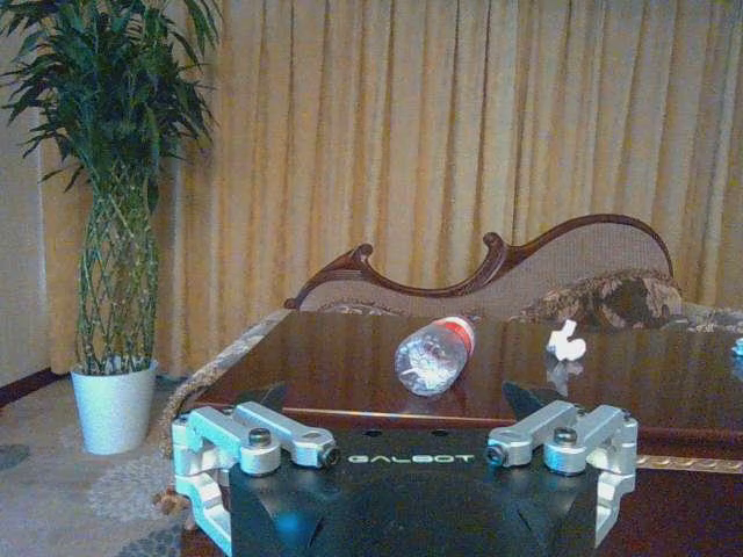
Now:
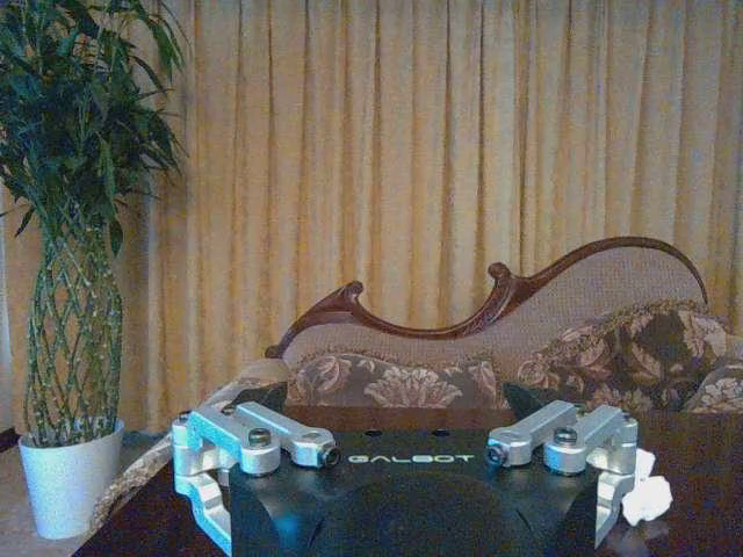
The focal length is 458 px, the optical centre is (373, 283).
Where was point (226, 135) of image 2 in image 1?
[249, 107]
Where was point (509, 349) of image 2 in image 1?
[498, 308]
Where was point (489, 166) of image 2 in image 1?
[489, 146]
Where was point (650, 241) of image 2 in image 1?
[628, 219]
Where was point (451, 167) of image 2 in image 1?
[454, 145]
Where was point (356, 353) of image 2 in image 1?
[366, 304]
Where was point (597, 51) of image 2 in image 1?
[593, 43]
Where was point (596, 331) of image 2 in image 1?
[573, 293]
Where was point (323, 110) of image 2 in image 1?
[339, 87]
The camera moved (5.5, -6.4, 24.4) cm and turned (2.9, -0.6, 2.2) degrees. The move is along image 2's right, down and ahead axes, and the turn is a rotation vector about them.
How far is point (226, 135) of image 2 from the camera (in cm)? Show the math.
Same point in image 1: (249, 107)
Lens distortion: small
Corrected for the turn = (249, 107) rotated by (-2.9, 0.6, -2.2) degrees = (250, 138)
Disparity in x = 250 - 226 = 24 px
Pixels from centre = 250 - 373 = -123 px
Depth = (focal length * move right - pixels from centre * move ahead) / disparity = (458 * 5.5 - (-123) * 24.4) / 24 = (2519 - (-3001.2)) / 24 = 5520.2 / 24 = 230.0 cm
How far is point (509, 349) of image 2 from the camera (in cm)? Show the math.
Same point in image 1: (498, 308)
Lens distortion: small
Corrected for the turn = (498, 308) rotated by (-2.9, 0.6, -2.2) degrees = (505, 326)
Disparity in y = 326 - 349 = -23 px
Pixels from centre = 326 - 283 = 43 px
Depth = (focal length * move down - pixels from centre * move ahead) / disparity = (458 * (-6.4) - 43 * 24.4) / (-23) = (-2931.2 - 1049.2) / (-23) = -3980.4 / (-23) = 173.1 cm
